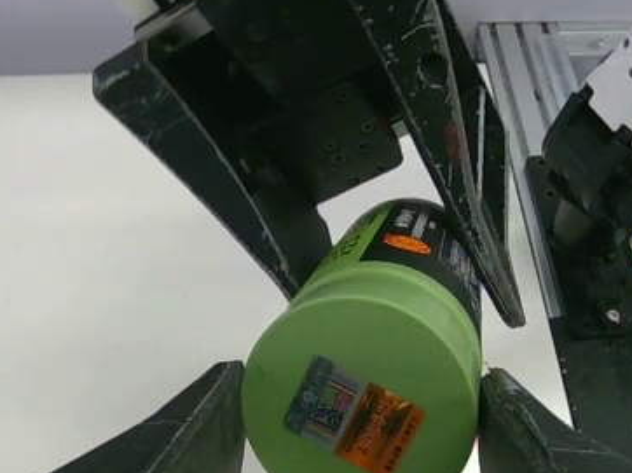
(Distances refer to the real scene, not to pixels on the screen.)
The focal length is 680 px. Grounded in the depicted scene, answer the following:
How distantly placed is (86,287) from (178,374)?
0.400 ft

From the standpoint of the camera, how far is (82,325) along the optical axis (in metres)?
0.565

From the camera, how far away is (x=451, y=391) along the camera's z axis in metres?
0.129

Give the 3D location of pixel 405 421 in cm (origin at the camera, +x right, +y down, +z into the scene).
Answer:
(1.8, 3.6, 13.0)

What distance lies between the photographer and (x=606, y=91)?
0.469 m

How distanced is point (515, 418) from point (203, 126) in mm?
131

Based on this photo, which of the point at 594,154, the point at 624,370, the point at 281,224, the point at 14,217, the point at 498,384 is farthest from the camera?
the point at 14,217

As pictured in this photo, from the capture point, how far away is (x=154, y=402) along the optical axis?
0.519 m

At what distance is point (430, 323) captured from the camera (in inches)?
5.11

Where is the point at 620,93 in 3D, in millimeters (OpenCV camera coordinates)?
(206, -97, 460)

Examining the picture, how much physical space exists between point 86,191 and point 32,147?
86 millimetres

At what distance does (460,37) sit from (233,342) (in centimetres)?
38.2

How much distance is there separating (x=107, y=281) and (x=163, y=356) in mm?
93

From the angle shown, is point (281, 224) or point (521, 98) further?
point (521, 98)

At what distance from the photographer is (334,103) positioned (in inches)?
8.99

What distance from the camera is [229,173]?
21.0cm

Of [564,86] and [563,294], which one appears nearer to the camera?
[563,294]

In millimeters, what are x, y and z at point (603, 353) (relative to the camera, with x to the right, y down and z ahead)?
(230, 93, 526)

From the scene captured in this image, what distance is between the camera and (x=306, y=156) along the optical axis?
0.245m

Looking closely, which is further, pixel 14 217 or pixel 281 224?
pixel 14 217

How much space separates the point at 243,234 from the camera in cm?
21.5

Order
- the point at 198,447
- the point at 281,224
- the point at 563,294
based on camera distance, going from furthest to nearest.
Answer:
the point at 563,294
the point at 281,224
the point at 198,447

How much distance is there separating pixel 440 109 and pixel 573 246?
16.49 inches
